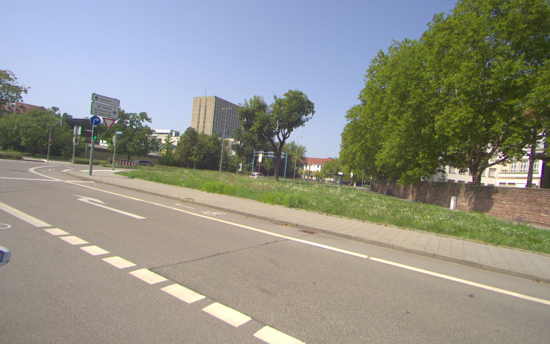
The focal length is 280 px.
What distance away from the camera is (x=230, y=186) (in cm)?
1546

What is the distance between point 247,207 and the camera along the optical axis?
12.0 meters

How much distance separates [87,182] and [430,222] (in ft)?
55.4

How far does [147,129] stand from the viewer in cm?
6020

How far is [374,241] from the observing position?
8.03 m

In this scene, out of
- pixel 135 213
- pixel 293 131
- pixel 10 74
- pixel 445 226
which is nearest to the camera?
pixel 135 213

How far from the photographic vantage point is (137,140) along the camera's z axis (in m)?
53.3

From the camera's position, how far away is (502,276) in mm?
6335

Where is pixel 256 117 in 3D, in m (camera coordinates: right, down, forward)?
(-2.33, -7.16, 33.67)

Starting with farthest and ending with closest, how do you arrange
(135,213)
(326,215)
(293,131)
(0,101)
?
1. (0,101)
2. (293,131)
3. (326,215)
4. (135,213)

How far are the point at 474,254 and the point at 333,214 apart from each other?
5.17 metres

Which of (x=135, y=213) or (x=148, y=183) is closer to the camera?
(x=135, y=213)

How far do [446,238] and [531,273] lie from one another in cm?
300

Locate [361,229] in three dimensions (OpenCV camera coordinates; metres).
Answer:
(2.86, 1.61, 9.51)

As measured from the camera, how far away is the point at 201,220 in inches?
334

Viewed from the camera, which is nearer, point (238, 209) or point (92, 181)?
point (238, 209)

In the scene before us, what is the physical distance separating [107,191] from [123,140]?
50.0 meters

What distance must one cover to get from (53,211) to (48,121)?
167 ft

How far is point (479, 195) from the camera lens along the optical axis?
2279 centimetres

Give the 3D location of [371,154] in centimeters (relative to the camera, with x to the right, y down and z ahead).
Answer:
(1555, -399, 4632)

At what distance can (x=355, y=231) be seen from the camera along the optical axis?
917cm

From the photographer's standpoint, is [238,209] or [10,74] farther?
[10,74]

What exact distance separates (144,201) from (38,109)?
51.4 metres
